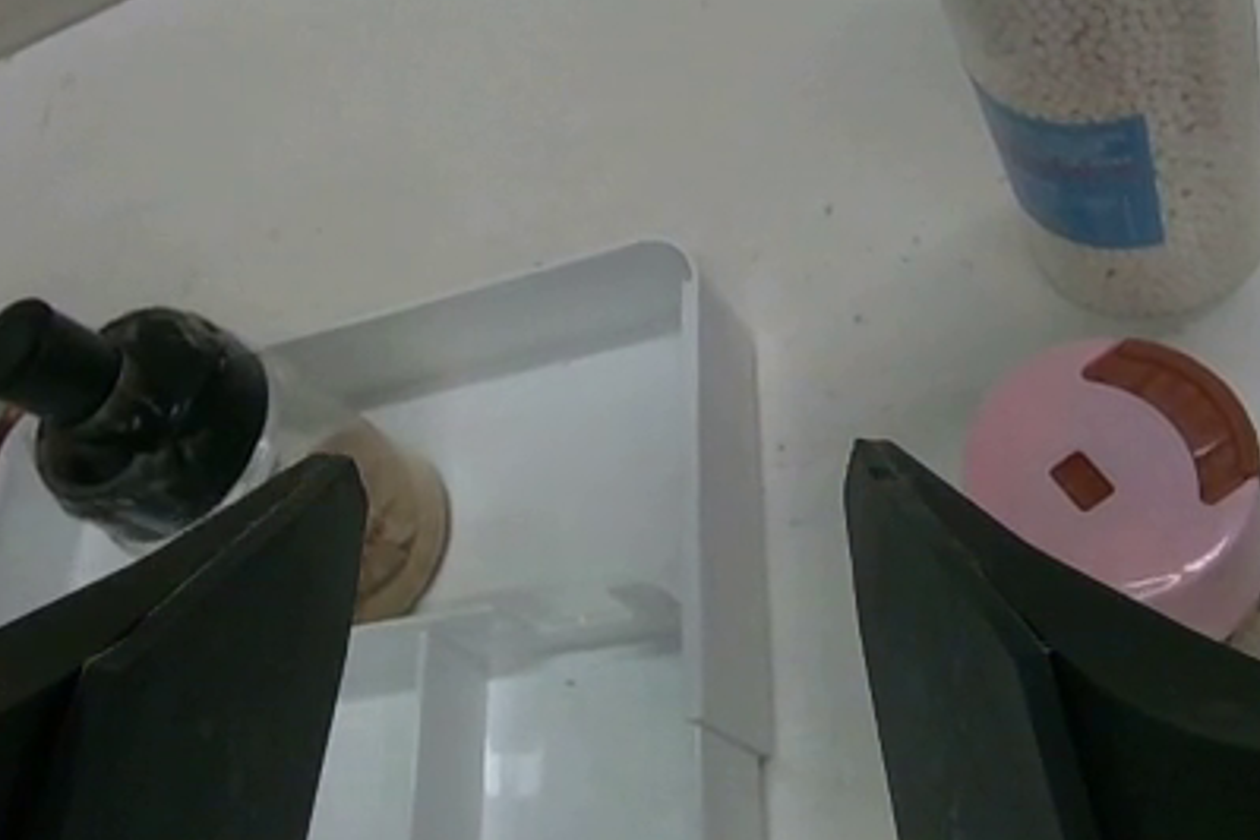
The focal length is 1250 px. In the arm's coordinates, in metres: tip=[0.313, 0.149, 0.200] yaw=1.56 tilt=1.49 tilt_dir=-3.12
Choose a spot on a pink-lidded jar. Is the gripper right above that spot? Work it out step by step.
Pink-lidded jar: at (1113, 446)
Where the gripper would land: (985, 799)
Offset right in the picture: about 0.052 m
Offset up in the picture: about 0.026 m
Picture right, in the arm's axes = (cos(yaw), sin(yaw)) = (cos(1.56), sin(1.56)) = (0.011, 1.000)
Picture up, in the arm's axes = (-sin(yaw), cos(yaw)) = (-1.000, 0.011)
Move = offset right * picture right + offset up * picture up = 0.052 * (0.011, 1.000) + 0.026 * (-1.000, 0.011) = (-0.025, 0.052) m
Goal = tip + move = (0.313, 0.149) + (-0.025, 0.052) = (0.288, 0.201) m
Distance to move = sqrt((-0.025)^2 + 0.052^2) = 0.058 m
Lined up (within 0.02 m)? 0.058 >= 0.02, so no
